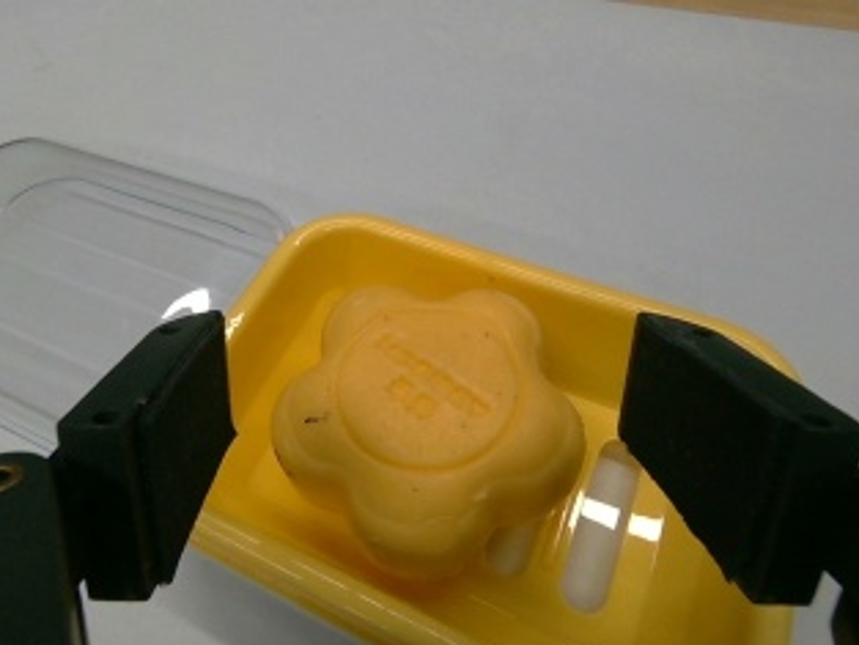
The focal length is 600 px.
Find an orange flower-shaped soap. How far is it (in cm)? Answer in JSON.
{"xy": [429, 429], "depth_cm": 11.6}
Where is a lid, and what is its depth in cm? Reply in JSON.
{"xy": [67, 248], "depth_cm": 21.6}
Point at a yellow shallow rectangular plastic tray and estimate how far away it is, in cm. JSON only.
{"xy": [673, 613], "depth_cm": 12.8}
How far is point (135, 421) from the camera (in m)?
0.067
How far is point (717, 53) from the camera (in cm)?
24.9
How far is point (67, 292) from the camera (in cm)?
20.4
